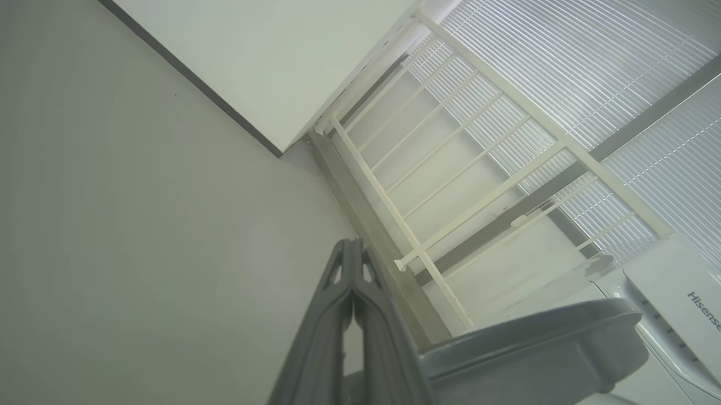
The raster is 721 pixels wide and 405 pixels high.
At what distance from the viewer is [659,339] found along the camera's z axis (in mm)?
347

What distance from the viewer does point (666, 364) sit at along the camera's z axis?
1.114 ft
